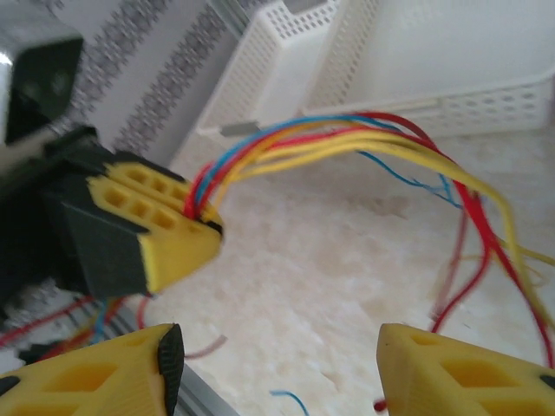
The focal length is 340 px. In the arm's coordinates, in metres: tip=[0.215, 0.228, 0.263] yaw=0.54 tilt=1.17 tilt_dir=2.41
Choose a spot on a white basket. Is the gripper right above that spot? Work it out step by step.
White basket: pixel (463, 67)
Spot straight below the gripper: (463, 412)
Gap right in the image ≈ 0.109 m
Gap up in the image ≈ 0.353 m
Image right, in the arm's axes = (cos(yaw), sin(yaw)) = (cos(0.54), sin(0.54)) = (0.858, 0.514)
Image up, in the arm's axes = (-sin(yaw), cos(yaw)) = (-0.514, 0.858)
Move = gap right × image right + gap up × image up = 0.109 × (0.858, 0.514) + 0.353 × (-0.514, 0.858) = (-0.088, 0.359) m
New position = tip + move = (0.215, 0.228) + (-0.088, 0.359) = (0.127, 0.587) m
Length of the move = √((-0.088)² + 0.359²) = 0.370 m
Lined up (within 0.02 m)? 0.370 ≥ 0.02, so no
